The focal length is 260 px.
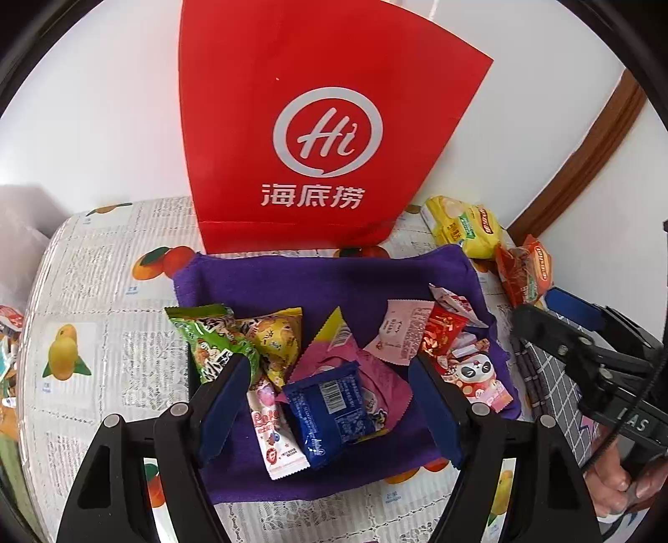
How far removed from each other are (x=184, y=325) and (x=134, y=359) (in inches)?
3.90

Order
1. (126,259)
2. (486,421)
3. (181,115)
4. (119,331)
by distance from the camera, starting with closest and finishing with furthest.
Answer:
(486,421), (181,115), (119,331), (126,259)

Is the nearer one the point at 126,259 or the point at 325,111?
the point at 325,111

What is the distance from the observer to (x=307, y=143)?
6.74 inches

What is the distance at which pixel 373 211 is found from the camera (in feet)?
0.841

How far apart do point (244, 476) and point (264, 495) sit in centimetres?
2.6

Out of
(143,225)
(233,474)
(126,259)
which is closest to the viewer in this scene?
(233,474)

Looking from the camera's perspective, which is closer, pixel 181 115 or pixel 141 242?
pixel 181 115

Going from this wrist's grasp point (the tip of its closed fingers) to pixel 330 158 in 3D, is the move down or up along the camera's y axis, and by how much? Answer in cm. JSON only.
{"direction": "up", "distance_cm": 14.0}

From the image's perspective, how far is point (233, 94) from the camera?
0.401 ft

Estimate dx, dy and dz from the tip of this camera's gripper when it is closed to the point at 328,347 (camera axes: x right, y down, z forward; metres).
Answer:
(-0.001, 0.011, 0.068)

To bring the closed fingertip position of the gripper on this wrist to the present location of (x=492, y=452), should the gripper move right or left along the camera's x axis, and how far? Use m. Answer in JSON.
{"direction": "right", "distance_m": 0.046}

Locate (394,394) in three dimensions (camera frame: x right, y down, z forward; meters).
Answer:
(0.056, 0.092, 0.207)

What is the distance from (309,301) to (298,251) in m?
0.070

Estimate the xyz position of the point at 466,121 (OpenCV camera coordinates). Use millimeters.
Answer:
(198, -243, 273)

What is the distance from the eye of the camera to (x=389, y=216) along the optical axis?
271 millimetres

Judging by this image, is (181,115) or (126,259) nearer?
(181,115)

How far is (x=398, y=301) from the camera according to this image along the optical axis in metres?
0.276

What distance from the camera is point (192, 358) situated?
17.7 cm

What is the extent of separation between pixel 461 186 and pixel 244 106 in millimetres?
404

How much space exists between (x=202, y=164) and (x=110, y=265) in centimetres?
18.6

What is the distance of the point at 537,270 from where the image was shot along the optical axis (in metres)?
0.340

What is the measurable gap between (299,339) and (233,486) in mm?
133

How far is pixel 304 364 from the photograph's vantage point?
7.23 inches

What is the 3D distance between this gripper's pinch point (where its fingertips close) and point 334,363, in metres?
0.052

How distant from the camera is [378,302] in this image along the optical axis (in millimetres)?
280

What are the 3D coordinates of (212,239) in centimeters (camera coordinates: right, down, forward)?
(-12.6, -5.3, 25.1)
